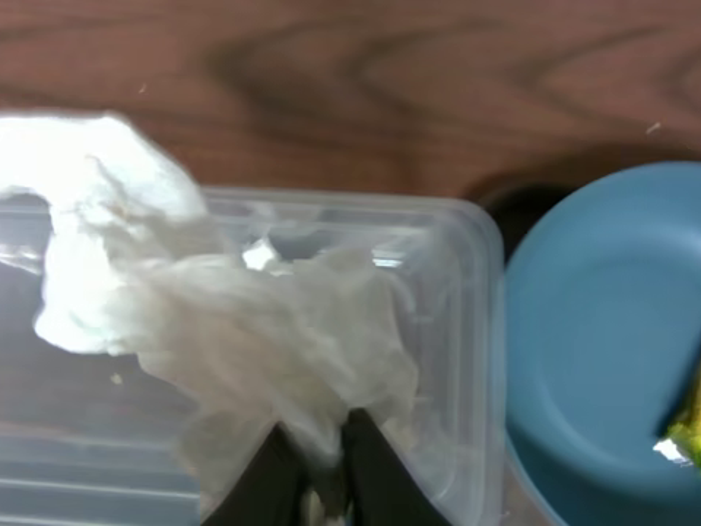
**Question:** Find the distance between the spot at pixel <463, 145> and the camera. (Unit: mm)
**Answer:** 302 mm.

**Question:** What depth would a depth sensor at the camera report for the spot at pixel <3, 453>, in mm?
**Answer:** 263 mm.

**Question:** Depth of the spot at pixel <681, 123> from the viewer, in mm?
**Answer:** 308 mm.

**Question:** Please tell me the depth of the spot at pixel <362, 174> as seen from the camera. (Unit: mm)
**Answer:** 298 mm.

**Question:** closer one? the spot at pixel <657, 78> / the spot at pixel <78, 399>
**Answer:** The spot at pixel <78, 399>.

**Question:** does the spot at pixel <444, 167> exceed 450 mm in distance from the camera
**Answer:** No.

